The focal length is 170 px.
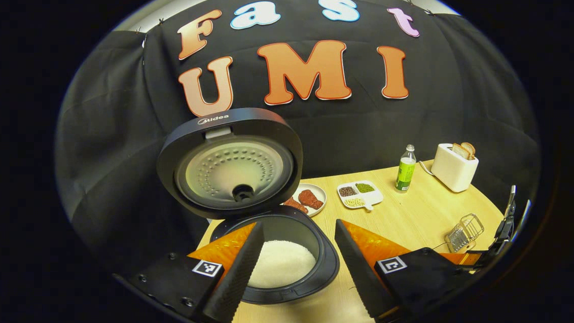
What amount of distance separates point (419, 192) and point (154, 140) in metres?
1.35

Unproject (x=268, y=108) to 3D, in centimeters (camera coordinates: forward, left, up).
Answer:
(65.4, 8.0, 25.5)

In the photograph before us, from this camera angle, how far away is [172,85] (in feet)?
2.16

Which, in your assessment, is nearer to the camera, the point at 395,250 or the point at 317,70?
the point at 395,250

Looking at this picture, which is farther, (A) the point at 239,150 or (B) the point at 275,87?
(B) the point at 275,87

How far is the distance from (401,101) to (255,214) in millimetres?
724

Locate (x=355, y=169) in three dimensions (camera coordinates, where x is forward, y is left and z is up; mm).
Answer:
(720, -323, -45)

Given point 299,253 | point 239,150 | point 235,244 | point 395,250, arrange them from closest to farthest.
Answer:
point 395,250
point 235,244
point 239,150
point 299,253

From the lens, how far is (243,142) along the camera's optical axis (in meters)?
0.21

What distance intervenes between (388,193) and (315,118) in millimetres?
464

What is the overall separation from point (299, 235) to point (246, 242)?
26.5 centimetres

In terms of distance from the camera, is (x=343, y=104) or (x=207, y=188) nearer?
(x=207, y=188)

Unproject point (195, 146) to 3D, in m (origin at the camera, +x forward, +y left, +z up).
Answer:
(0.182, 0.116, 0.021)

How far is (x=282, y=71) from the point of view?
56.2 centimetres

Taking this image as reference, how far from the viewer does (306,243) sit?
1.063 ft

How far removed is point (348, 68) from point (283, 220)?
64.6 centimetres

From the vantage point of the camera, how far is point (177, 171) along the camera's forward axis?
20.1 centimetres

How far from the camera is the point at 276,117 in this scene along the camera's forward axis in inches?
8.30

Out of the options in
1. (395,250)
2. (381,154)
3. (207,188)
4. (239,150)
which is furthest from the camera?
(381,154)

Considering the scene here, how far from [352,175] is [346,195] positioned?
18.0 centimetres

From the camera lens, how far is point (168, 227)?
70.2cm

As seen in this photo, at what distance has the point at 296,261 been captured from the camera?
1.002ft

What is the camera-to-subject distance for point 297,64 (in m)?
0.54
